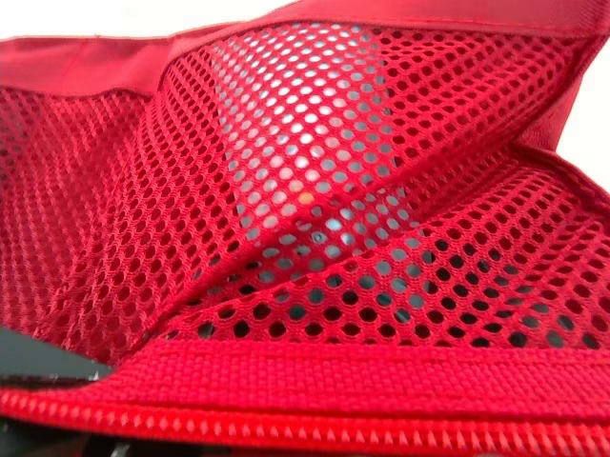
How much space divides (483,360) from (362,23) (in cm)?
10.7

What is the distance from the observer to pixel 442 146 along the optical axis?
104mm

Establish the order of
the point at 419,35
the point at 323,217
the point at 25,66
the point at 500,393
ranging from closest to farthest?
the point at 500,393 → the point at 323,217 → the point at 419,35 → the point at 25,66

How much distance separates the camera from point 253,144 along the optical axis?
0.346 feet

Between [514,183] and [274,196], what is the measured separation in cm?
7.4

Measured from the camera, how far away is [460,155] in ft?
0.354

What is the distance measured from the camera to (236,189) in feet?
0.329

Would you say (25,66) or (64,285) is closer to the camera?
(64,285)

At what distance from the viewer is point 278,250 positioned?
93mm

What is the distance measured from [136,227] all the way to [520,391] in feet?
0.337

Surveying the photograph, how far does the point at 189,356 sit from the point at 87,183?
106 millimetres

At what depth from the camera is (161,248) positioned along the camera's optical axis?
102 millimetres

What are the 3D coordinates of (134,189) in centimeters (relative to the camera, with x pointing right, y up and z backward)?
(-5.4, 1.3, -11.8)

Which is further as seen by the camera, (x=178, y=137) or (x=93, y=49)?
(x=93, y=49)

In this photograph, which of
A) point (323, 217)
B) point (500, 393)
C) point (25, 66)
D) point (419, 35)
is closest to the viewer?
point (500, 393)

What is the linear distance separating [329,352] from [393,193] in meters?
0.049

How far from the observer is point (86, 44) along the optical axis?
16.8 centimetres

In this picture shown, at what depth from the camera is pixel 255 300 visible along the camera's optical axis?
0.084 m

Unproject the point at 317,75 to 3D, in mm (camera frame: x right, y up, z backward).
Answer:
(4, 46, -110)

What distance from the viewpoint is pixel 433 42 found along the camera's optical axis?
0.390 feet

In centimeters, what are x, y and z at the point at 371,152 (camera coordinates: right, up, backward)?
(1.8, 2.1, -10.0)

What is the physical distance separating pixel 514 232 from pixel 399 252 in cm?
3.6

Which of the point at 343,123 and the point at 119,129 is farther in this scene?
the point at 119,129
